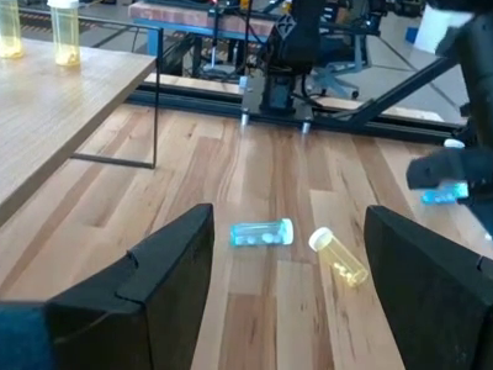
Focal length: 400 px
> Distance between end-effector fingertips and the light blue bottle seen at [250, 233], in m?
0.311 m
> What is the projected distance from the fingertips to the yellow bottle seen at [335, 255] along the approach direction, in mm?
260 mm
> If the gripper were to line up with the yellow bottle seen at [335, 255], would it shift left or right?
right
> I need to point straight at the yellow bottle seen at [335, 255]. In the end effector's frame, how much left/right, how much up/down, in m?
right by 0.068 m and down by 0.186 m
